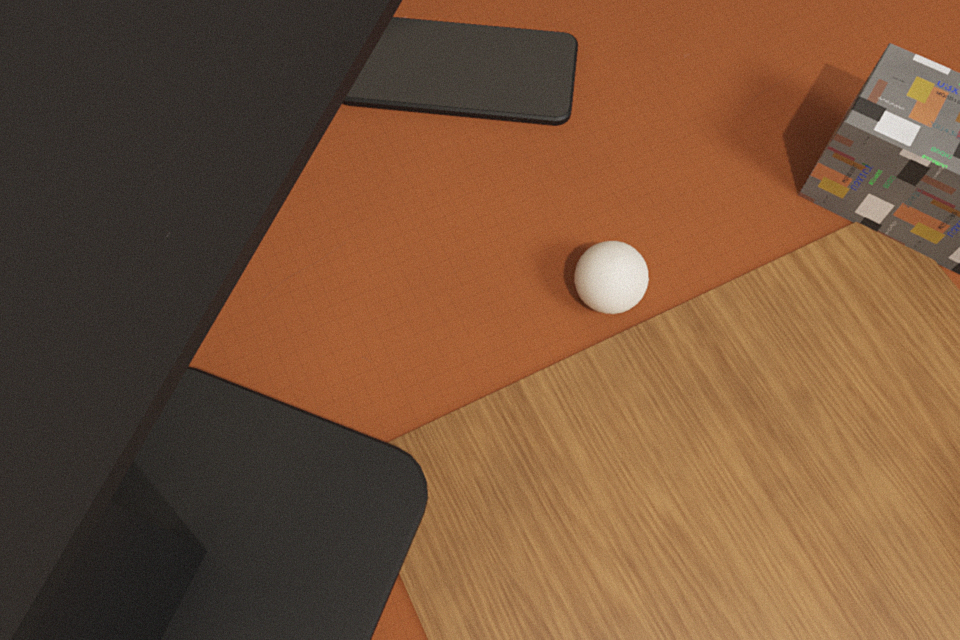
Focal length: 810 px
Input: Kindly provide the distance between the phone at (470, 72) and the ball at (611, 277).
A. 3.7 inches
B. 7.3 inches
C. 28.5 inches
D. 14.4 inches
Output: B
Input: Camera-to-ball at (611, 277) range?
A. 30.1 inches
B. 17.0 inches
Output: B
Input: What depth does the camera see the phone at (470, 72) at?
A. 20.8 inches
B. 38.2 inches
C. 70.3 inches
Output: A
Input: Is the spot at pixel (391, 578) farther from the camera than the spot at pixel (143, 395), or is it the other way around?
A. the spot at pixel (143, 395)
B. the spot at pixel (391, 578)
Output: B
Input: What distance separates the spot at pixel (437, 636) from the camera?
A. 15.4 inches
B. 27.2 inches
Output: A
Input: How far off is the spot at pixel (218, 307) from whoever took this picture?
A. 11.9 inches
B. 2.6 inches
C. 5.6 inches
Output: A
